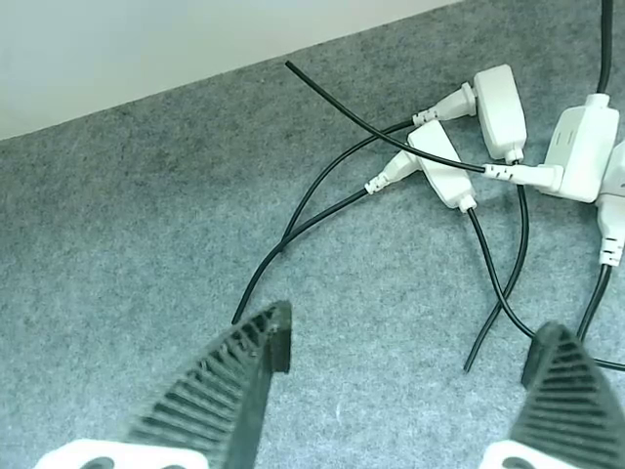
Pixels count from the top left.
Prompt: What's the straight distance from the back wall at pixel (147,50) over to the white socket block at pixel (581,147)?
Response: 0.292 meters.

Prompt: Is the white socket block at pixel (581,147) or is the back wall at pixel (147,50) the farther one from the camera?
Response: The back wall.

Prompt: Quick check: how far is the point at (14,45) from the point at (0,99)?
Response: 0.075 meters.

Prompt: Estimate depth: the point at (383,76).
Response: 0.319 meters.

